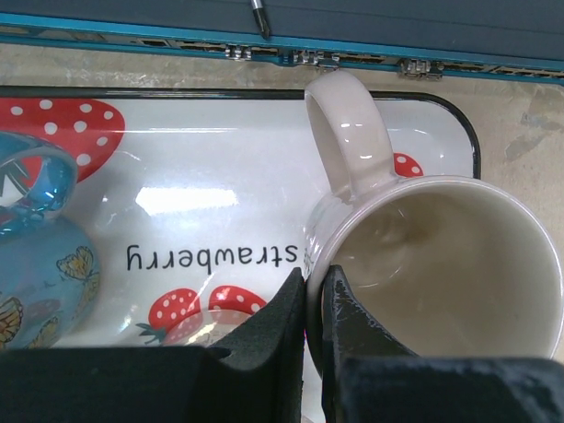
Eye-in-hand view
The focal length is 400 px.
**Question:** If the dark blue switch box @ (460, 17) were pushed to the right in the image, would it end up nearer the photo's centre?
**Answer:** no

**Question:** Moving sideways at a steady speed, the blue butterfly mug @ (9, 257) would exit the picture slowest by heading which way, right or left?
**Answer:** right

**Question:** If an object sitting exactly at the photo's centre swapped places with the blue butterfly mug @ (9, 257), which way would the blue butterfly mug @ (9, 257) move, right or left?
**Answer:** right

